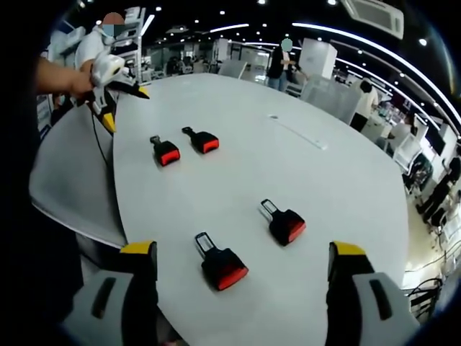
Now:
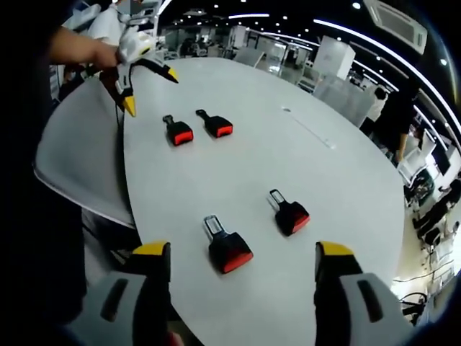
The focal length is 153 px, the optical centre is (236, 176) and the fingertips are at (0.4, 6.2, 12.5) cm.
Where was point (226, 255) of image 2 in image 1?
[220, 272]
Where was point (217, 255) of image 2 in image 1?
[211, 273]
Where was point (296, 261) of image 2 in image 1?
[296, 270]
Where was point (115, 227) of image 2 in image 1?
[111, 251]
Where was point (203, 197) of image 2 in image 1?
[193, 213]
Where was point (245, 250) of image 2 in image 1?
[240, 265]
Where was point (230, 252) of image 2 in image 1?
[224, 269]
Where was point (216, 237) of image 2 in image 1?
[208, 254]
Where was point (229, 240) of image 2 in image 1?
[222, 256]
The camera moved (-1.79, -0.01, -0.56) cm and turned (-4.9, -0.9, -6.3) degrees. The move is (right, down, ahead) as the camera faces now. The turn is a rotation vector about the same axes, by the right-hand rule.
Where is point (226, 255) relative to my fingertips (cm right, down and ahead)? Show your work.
In image 1: (220, 272)
Lens distortion: too large to triangulate
Depth: about 17.6 cm
Right of the camera: about -1.3 cm
Down from the camera: about 10.1 cm
From the fingertips = (right, down, depth) - fingertips = (-1.3, 10.1, 17.6) - (0.4, 6.2, 12.5) = (-1.7, 3.9, 5.1) cm
Between the fingers? no
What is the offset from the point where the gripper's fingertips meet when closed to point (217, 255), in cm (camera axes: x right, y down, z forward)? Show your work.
In image 1: (211, 273)
Lens distortion: too large to triangulate
Depth: about 18.1 cm
Right of the camera: about -2.4 cm
Down from the camera: about 10.4 cm
From the fingertips = (right, down, depth) - fingertips = (-2.4, 10.4, 18.1) - (0.4, 6.2, 12.5) = (-2.8, 4.2, 5.6) cm
Between the fingers? no
